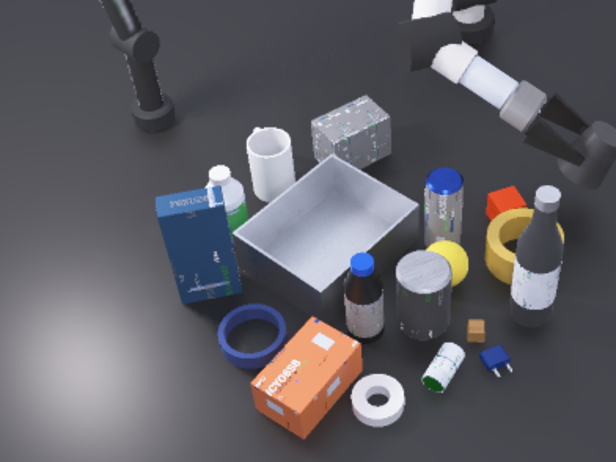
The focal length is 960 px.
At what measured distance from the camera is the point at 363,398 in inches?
48.53

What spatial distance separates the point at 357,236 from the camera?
1.45 metres

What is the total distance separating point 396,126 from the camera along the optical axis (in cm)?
161.0

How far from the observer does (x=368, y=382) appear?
124.8cm

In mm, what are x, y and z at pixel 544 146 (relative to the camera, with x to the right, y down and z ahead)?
(342, -122, 1374)

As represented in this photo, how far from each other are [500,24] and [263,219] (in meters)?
0.68

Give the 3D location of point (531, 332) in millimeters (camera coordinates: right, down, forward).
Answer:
(308, 139, 1304)

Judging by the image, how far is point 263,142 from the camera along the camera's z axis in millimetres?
1501

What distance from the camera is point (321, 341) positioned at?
4.086ft

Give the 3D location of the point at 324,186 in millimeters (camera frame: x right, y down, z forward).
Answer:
(26, -69, 1487)

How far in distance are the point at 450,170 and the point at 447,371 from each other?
11.27 inches

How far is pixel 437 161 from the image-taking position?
154.6 centimetres

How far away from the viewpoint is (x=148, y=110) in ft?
5.34

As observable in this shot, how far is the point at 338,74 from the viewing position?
1.71 m
